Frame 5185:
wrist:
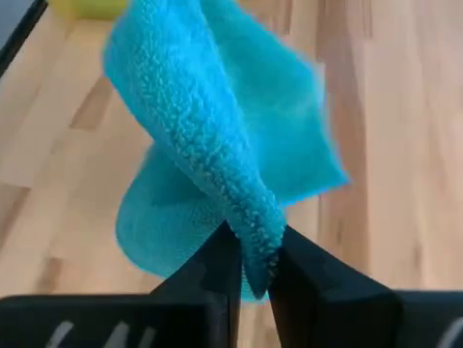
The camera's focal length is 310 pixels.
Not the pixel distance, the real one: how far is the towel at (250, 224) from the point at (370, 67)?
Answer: 13.3 in
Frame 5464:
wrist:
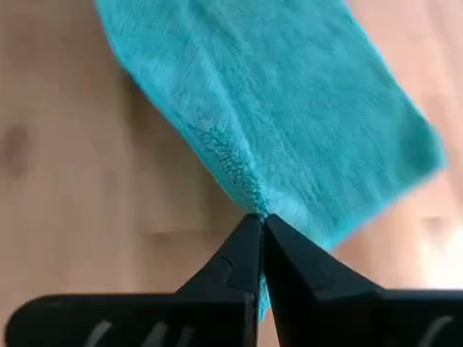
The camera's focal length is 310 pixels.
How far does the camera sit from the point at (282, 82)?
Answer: 8.3 in
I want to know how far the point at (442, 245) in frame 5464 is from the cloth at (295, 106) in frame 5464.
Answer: 6.7 in
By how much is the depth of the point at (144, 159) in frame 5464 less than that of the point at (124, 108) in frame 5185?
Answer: 4.9 in
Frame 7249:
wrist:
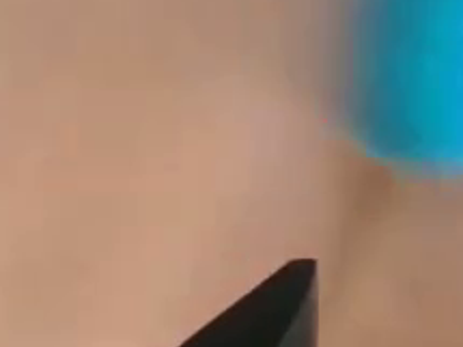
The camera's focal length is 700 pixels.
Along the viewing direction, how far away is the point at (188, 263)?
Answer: 6.3 in
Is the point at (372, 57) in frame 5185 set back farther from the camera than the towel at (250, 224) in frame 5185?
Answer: yes
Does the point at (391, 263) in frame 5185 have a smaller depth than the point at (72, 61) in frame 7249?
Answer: no
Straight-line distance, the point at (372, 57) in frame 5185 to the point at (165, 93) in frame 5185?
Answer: 13.7 in
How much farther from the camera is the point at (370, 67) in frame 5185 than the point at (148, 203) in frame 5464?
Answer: 6.3 in
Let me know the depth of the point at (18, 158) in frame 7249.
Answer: 6.6 in
